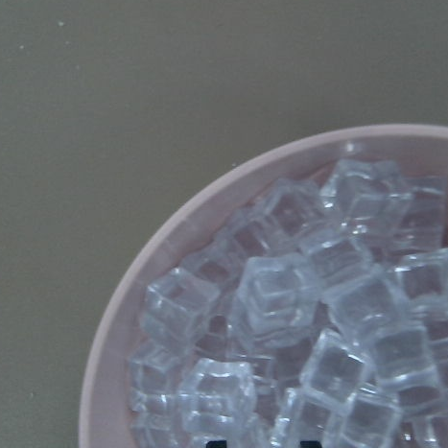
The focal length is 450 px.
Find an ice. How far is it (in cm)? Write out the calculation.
Position in the image: (179, 299)
Edges: (159, 342), (193, 276)
Size in the image = √((193 − 159)² + (342 − 276)²) = 74 px
Actual size ≈ 2.8 cm
Depth = focal length × actual size / size in the image = 450 × 2.8 / 74 = 17.0 cm
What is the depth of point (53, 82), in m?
0.241
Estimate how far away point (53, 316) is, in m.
0.246
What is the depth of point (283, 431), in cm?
17.8
